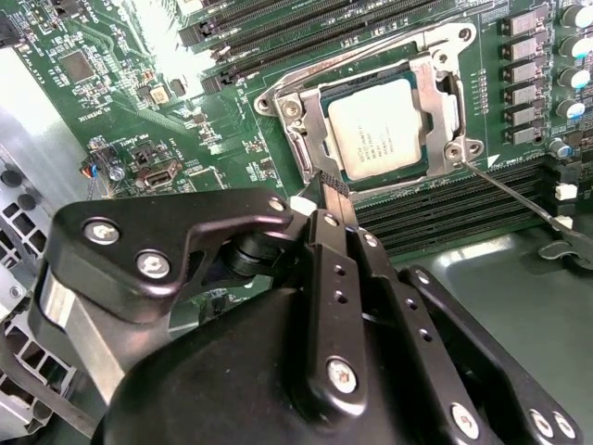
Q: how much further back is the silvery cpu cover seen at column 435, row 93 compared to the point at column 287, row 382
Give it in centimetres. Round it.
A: roughly 9 centimeters
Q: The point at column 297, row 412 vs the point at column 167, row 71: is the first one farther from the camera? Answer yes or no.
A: no
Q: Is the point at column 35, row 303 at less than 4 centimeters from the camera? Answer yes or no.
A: no
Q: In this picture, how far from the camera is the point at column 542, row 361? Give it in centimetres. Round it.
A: roughly 16 centimeters
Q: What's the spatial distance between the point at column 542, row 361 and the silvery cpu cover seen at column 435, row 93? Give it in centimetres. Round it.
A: roughly 13 centimeters
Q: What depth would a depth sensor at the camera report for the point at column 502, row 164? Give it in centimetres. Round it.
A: roughly 19 centimeters
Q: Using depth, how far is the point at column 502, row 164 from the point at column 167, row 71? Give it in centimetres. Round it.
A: roughly 17 centimeters
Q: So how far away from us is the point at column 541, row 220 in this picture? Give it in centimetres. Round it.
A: roughly 21 centimeters
